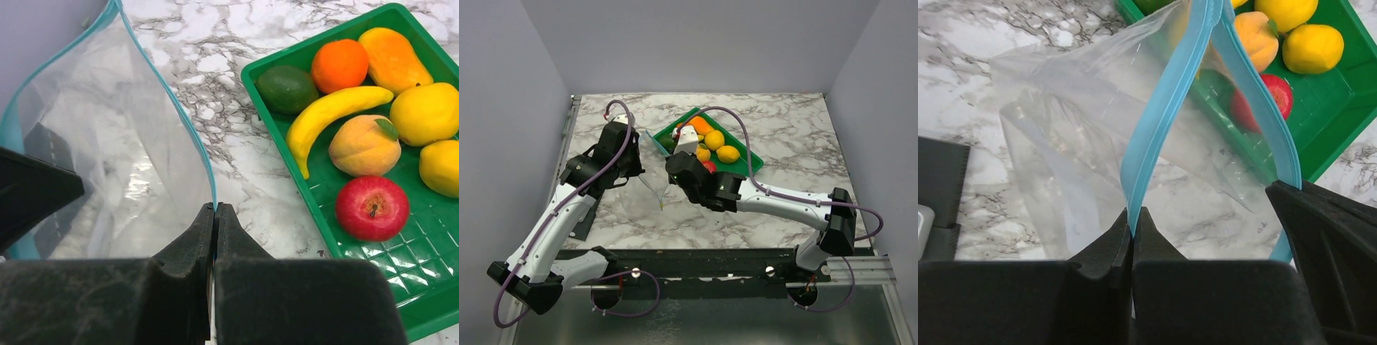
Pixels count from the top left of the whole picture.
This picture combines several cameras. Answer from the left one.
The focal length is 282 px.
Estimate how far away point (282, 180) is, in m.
0.398
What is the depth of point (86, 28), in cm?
58.8
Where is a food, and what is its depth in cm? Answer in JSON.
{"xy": [366, 144], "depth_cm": 31.8}
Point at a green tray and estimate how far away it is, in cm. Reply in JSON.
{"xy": [430, 302], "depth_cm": 31.0}
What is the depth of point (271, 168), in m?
0.406
